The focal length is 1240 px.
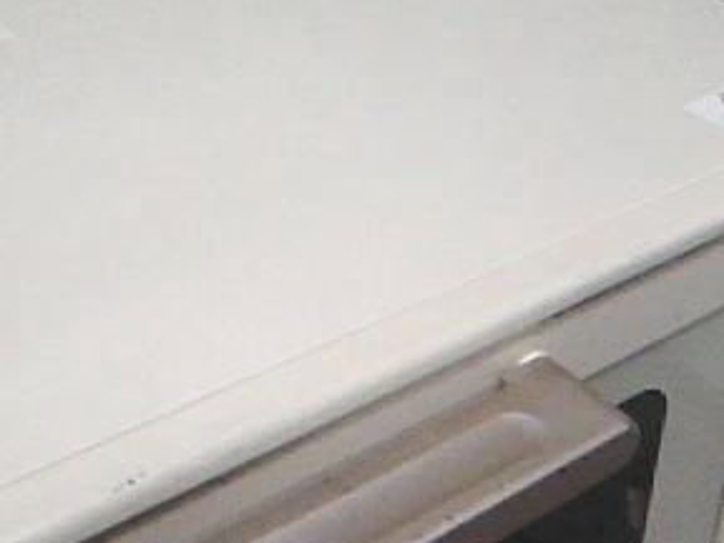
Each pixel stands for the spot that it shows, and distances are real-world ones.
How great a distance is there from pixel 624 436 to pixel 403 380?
1.71 inches

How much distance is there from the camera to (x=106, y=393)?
0.715 feet

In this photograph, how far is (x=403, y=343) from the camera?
0.230 meters

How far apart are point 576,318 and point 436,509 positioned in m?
0.059

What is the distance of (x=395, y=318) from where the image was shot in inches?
9.27

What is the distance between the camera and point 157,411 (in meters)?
0.214

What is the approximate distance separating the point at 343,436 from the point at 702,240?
0.094m

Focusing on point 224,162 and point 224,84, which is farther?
point 224,84

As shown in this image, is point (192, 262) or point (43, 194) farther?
point (43, 194)

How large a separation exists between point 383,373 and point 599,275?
5.4 centimetres

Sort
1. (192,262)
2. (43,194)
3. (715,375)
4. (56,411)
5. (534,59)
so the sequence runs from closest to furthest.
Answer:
(56,411)
(192,262)
(43,194)
(715,375)
(534,59)

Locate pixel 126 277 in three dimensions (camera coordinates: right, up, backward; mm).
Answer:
(-46, -1, -246)

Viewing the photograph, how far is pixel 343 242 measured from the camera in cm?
25.6

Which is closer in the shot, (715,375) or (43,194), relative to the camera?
(43,194)

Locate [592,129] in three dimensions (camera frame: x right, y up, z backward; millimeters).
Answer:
(55, 34, -294)

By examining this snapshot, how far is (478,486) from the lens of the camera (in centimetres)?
21.6

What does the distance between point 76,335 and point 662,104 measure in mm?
156

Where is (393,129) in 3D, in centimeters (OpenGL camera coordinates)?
(0.8, 3.4, -29.4)

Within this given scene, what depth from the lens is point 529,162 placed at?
11.06 inches

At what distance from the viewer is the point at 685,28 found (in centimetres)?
34.0

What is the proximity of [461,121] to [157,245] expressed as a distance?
0.275 ft

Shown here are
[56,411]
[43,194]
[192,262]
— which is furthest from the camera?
[43,194]

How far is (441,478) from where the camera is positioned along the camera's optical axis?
218 millimetres
